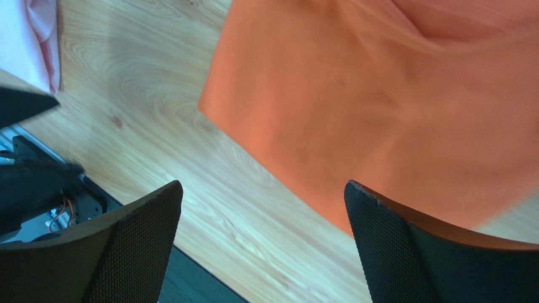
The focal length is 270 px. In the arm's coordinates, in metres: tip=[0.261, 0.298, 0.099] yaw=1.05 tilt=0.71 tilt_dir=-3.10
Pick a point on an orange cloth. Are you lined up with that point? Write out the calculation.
Orange cloth: at (373, 91)
Going straight down, the gripper lands at: (302, 149)
Gap right in the image ≈ 0.045 m
Gap up in the image ≈ 0.043 m
Image right, in the arm's axes = (cos(yaw), sin(yaw)) = (cos(1.05), sin(1.05)) = (0.498, 0.867)
Image up, in the arm's axes = (-sin(yaw), cos(yaw)) = (-0.867, 0.498)
Move = gap right × image right + gap up × image up = 0.045 × (0.498, 0.867) + 0.043 × (-0.867, 0.498) = (-0.015, 0.060) m
New position = tip + move = (0.261, 0.298) + (-0.015, 0.060) = (0.246, 0.358) m
Length of the move = √((-0.015)² + 0.060²) = 0.062 m
Lined up (within 0.02 m)? 0.062 ≥ 0.02, so no
